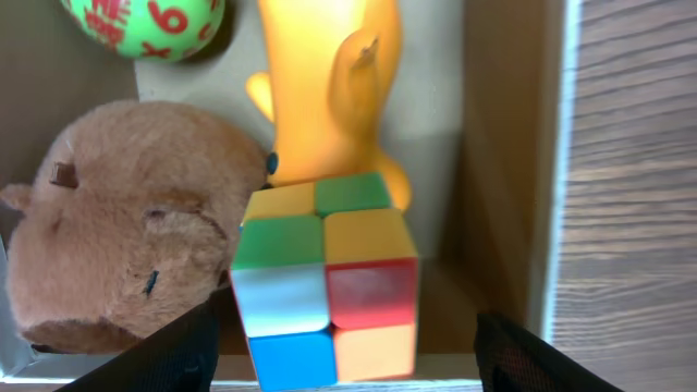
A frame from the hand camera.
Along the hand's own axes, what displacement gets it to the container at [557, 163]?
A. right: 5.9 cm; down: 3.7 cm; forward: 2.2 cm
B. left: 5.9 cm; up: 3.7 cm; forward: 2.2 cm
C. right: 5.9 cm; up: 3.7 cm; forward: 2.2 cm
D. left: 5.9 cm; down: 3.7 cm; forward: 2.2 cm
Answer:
C
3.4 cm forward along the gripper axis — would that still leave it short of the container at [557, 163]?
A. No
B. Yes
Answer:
A
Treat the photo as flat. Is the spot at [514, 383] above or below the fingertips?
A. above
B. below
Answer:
B
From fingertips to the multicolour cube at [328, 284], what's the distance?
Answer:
1.3 cm
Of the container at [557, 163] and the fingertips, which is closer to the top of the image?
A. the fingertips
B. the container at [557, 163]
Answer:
B
